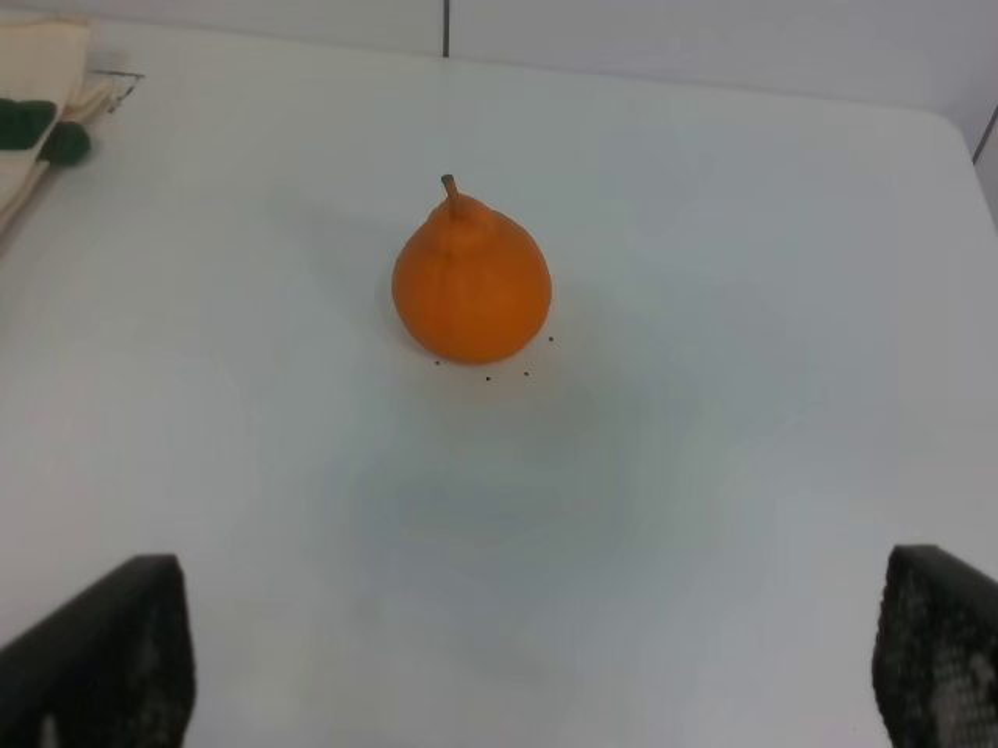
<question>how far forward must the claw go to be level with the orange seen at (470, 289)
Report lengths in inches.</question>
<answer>13.3</answer>
